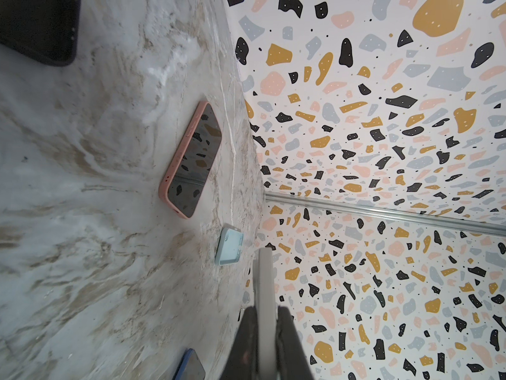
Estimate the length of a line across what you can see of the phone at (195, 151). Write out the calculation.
Physical size ≈ 14.8 cm
Edge pixels: (172, 208), (213, 111)
Size in pixels = √((213 - 172)² + (208 - 111)²) = 105 px
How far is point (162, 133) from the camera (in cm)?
23.6
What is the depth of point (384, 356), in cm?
70.4
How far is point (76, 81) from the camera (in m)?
0.148
